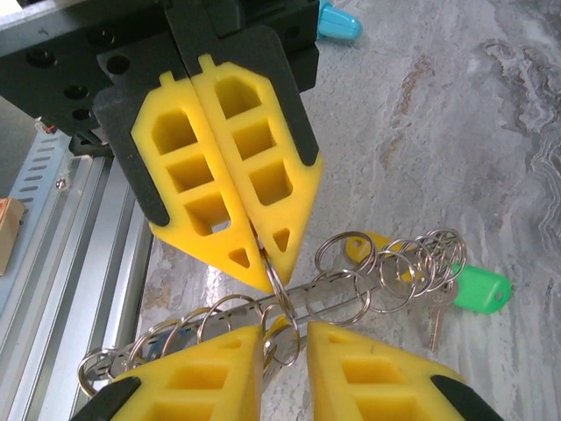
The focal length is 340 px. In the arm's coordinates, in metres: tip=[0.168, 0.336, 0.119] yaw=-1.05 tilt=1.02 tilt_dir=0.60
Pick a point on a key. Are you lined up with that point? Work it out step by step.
Key: pixel (441, 298)
Going straight down, the gripper lands at: (310, 383)
Gap right in the picture: about 0.069 m
Gap up in the picture: about 0.034 m
Picture right, in the arm's axes = (cos(yaw), sin(yaw)) = (cos(-1.05), sin(-1.05)) = (0.498, -0.867)
Picture up, in the arm's axes = (-sin(yaw), cos(yaw)) = (0.867, 0.498)
Move = gap right * picture right + gap up * picture up = 0.069 * (0.498, -0.867) + 0.034 * (0.867, 0.498) = (0.064, -0.043) m
Goal = tip + move = (0.168, 0.336) + (0.064, -0.043) = (0.232, 0.293) m
Length of the move = sqrt(0.064^2 + (-0.043)^2) = 0.077 m
Lined up (within 0.02 m)? 0.077 >= 0.02, so no
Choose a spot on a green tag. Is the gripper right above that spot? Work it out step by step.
Green tag: pixel (484, 291)
Going straight down, the gripper lands at: (310, 383)
Gap right in the picture: about 0.088 m
Gap up in the picture: about 0.036 m
Picture right, in the arm's axes = (cos(yaw), sin(yaw)) = (cos(-1.05), sin(-1.05)) = (0.498, -0.867)
Picture up, in the arm's axes = (-sin(yaw), cos(yaw)) = (0.867, 0.498)
Move = gap right * picture right + gap up * picture up = 0.088 * (0.498, -0.867) + 0.036 * (0.867, 0.498) = (0.075, -0.058) m
Goal = tip + move = (0.168, 0.336) + (0.075, -0.058) = (0.243, 0.278) m
Length of the move = sqrt(0.075^2 + (-0.058)^2) = 0.095 m
Lined up (within 0.02 m)? 0.095 >= 0.02, so no
